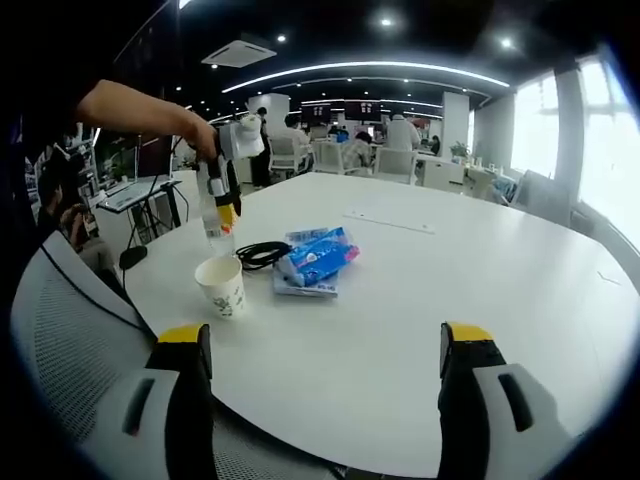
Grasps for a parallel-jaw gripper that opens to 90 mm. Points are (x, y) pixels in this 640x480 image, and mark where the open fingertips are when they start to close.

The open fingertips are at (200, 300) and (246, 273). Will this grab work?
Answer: Yes

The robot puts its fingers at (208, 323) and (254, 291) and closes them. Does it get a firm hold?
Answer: No

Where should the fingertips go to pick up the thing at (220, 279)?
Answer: [[194, 293], [250, 275]]

